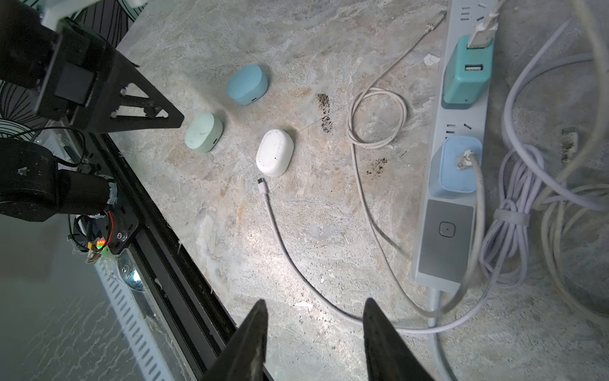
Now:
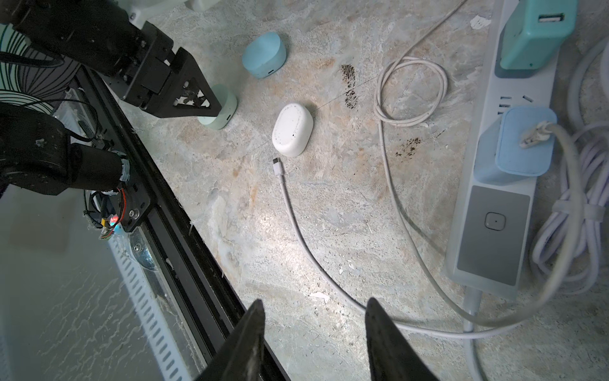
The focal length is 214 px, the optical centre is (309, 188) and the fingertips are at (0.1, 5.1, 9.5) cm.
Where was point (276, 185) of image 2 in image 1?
[261, 203]
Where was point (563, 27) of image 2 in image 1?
[483, 75]
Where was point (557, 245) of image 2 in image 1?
[499, 247]
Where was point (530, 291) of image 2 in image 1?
[481, 288]
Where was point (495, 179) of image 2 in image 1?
[445, 194]
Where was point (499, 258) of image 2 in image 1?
[451, 260]
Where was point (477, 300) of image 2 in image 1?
[438, 298]
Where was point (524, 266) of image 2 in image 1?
[476, 266]
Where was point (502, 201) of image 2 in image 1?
[452, 212]
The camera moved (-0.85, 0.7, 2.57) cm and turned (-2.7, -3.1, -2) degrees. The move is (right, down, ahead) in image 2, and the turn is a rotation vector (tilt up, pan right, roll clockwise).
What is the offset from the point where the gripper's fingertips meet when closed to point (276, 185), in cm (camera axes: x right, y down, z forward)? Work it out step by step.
Same point in image 1: (261, 203)
Lens distortion: small
With the camera's turn undone = (261, 203) rotated by (2.7, 3.1, 2) degrees = (273, 191)
Shift in y = 191 - 185 = 6 px, too small to triangulate
Depth by eye ≈ 27.4 cm
Right of the camera = (x - centre x) * depth / focal length = (276 - 309) * 27.4 / 214 = -4.2 cm
Down from the camera = (y - centre y) * depth / focal length = (185 - 188) * 27.4 / 214 = -0.4 cm
Offset = (right, down, depth) - fingertips = (-4.2, -0.4, 27.4) - (0.1, 5.1, 9.5) = (-4.3, -5.5, 17.9) cm
If I closed now, would that point be between the fingertips? no
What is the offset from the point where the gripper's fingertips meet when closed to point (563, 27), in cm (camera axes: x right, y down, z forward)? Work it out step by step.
Same point in image 1: (483, 75)
Lens distortion: small
With the camera's turn undone = (483, 75) rotated by (2.7, 3.1, 2) degrees = (513, 63)
Shift in x = 513 - 563 = -50 px
Pixels from centre = 513 - 309 = 204 px
Depth = (focal length * move right - pixels from centre * move ahead) / shift = (214 * (-0.85) - 204 * 2.57) / (-50) = (-181.9 - 524.28) / (-50) = -706.18 / (-50) = 14.1 cm
Right of the camera ≈ 16.8 cm
Down from the camera ≈ -9.9 cm
Offset = (right, down, depth) - fingertips = (16.8, -9.9, 14.1) - (0.1, 5.1, 9.5) = (16.7, -15.0, 4.6) cm
If I closed now, would that point be between the fingertips? no
